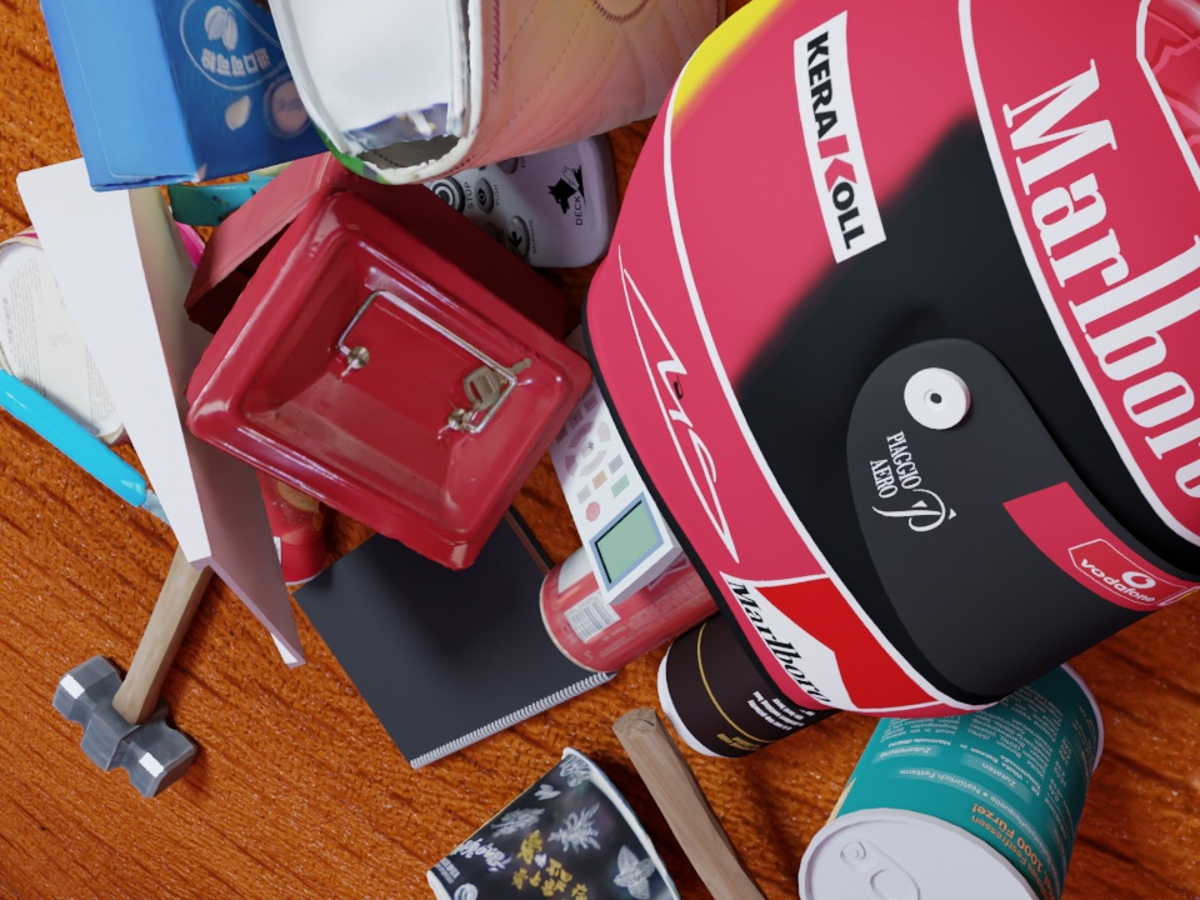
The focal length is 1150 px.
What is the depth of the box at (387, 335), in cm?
56.2
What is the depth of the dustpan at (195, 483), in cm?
57.5
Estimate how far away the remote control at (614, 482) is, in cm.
56.7
